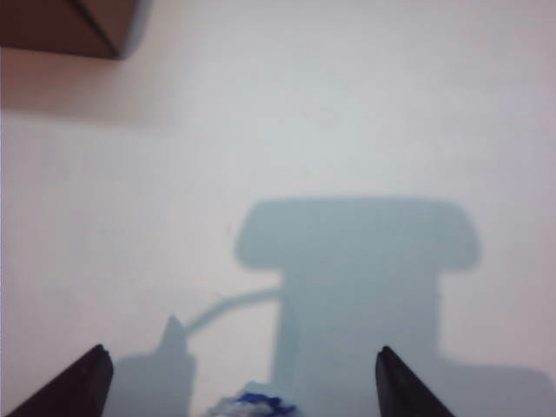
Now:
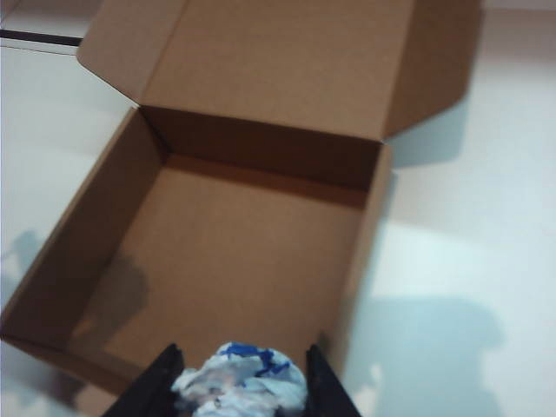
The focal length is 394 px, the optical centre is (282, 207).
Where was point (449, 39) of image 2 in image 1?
out of view
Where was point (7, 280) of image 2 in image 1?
out of view
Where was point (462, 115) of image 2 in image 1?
out of view
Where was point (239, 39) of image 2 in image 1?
out of view
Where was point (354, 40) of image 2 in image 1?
out of view
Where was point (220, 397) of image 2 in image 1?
moved
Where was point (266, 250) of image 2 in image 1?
out of view
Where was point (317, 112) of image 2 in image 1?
out of view
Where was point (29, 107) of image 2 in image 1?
out of view
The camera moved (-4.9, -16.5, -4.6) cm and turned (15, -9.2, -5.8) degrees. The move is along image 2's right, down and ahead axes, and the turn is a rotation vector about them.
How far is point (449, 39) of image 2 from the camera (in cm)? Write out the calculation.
Same point in image 1: out of view, so can't triangulate
Estimated depth ≈ 24.1 cm
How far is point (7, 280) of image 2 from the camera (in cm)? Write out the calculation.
Same point in image 1: out of view, so can't triangulate
Estimated depth ≈ 33.7 cm
